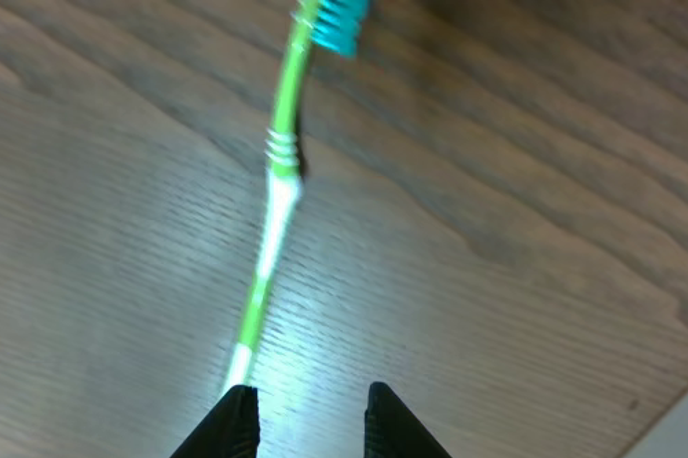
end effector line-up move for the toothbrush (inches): right 0 and up 3
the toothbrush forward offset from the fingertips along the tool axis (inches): 3
